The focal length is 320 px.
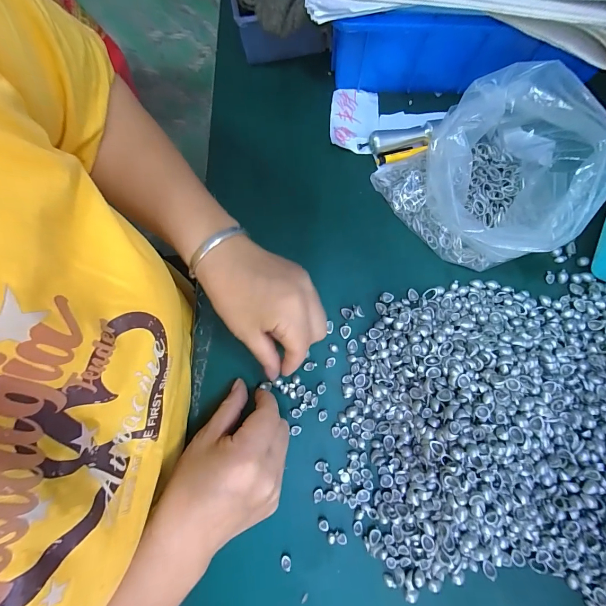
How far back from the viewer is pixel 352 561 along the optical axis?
0.271 m

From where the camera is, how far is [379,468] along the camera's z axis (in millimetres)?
282

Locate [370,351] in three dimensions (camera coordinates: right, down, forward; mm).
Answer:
(64, 45, 299)

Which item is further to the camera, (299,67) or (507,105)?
(299,67)

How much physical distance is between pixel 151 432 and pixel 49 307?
0.103m

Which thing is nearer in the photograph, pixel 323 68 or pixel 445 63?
pixel 445 63

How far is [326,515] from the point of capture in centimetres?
28.0

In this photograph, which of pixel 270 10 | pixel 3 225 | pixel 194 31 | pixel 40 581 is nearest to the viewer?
pixel 3 225

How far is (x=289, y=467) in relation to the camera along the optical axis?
11.28 inches

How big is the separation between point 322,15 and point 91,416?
1.104ft

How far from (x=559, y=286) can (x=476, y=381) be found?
0.144 metres

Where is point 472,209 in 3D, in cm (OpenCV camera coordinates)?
(16.1, -8.9, 29.6)

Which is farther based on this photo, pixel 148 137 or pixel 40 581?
pixel 148 137

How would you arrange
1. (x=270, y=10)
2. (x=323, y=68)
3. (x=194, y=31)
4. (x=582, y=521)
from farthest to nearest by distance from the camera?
(x=194, y=31)
(x=323, y=68)
(x=270, y=10)
(x=582, y=521)

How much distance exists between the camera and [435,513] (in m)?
0.263

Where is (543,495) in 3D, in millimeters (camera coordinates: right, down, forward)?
(202, 161, 263)

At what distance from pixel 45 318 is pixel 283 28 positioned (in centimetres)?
31.0

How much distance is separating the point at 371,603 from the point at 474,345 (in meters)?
0.230

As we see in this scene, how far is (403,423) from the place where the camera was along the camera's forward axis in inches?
11.17

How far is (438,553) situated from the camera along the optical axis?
26.3 centimetres

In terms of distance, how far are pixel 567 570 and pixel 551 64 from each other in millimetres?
412

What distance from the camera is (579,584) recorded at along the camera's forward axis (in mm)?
262

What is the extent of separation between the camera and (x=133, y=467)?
20.1 centimetres
